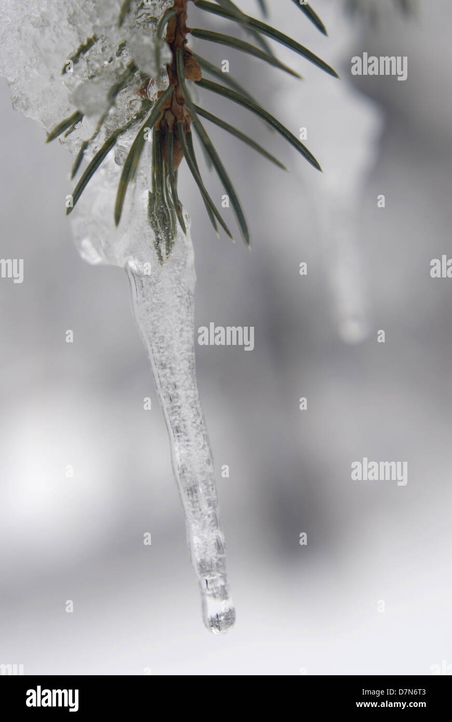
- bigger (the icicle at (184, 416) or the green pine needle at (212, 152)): The icicle
